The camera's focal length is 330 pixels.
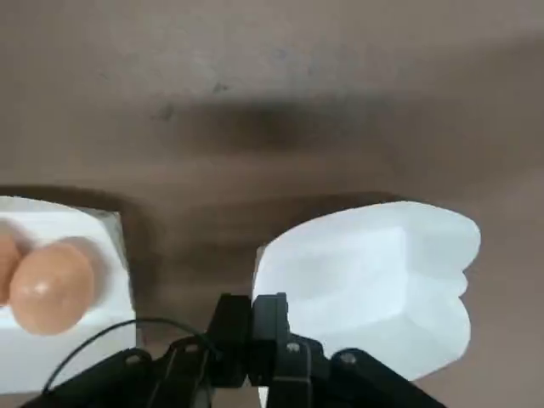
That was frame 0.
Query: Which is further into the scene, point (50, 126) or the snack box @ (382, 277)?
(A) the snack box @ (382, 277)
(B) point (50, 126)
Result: A
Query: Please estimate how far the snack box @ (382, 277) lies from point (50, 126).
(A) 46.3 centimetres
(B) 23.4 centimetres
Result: B
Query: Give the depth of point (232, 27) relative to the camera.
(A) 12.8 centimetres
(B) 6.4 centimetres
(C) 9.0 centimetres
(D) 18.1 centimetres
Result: D
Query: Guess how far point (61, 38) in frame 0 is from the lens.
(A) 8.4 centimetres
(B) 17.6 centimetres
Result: B
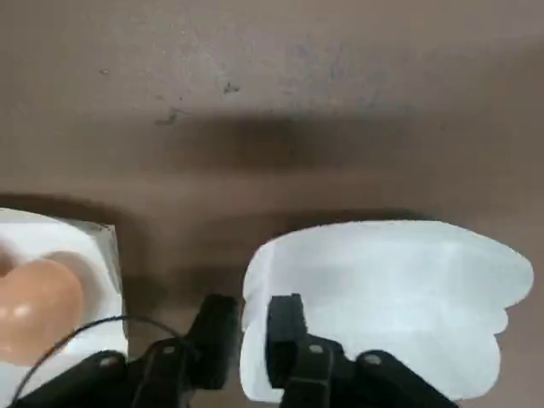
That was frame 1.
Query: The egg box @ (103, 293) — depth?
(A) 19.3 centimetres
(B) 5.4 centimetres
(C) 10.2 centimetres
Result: A
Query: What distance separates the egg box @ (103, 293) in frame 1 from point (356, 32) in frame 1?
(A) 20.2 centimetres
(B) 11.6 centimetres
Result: A
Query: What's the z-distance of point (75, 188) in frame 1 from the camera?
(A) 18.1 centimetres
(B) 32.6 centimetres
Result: A
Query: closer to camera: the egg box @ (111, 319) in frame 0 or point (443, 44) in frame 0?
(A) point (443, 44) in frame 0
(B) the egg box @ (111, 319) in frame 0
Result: A
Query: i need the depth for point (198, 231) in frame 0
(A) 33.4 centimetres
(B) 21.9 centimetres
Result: B
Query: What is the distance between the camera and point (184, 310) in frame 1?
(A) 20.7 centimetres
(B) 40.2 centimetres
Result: A
